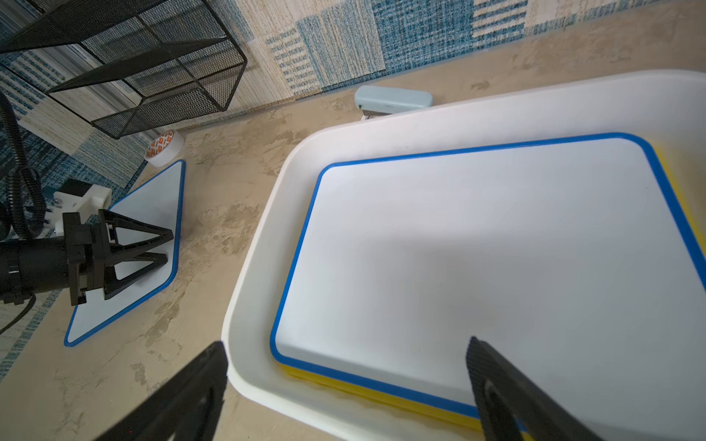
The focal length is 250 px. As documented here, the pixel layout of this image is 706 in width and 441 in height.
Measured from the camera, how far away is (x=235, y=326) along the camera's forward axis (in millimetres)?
211

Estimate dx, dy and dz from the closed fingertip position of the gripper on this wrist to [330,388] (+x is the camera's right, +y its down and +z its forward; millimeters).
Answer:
(-16, 80, 108)

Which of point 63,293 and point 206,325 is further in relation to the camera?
point 63,293

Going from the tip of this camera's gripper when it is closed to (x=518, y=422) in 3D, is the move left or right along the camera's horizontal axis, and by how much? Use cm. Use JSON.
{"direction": "right", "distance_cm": 5.0}

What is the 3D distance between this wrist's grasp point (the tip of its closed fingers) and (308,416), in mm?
92

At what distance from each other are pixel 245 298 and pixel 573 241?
275 millimetres

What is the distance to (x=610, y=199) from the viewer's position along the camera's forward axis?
0.20m

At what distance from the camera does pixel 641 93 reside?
0.19m

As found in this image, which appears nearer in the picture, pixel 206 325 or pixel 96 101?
pixel 206 325

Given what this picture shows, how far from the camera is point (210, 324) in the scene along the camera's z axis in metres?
0.31

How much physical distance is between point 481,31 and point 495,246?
1.138 ft

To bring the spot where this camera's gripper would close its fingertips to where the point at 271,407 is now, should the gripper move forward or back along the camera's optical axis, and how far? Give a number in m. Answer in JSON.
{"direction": "forward", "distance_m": 0.070}

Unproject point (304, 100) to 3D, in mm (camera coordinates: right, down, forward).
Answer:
(-90, -222, 500)

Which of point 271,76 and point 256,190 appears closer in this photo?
point 256,190

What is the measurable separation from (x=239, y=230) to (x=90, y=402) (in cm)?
26.7

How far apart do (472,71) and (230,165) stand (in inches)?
16.96

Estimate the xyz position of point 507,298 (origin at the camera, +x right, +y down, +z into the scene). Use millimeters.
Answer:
(122, 57, 190)

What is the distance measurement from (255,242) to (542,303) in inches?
9.62

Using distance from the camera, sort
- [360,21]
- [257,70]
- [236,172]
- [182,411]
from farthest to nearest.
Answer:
[257,70]
[236,172]
[360,21]
[182,411]

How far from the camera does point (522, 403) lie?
0.223ft

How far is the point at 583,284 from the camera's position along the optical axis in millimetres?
179

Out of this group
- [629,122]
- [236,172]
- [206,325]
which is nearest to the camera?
[629,122]

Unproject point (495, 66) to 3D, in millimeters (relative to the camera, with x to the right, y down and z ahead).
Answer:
(203, -196, 342)

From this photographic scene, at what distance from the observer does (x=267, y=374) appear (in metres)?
0.21

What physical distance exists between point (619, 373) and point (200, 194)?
0.56 m

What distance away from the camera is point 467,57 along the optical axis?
37.5 centimetres

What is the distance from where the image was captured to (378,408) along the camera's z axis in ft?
0.61
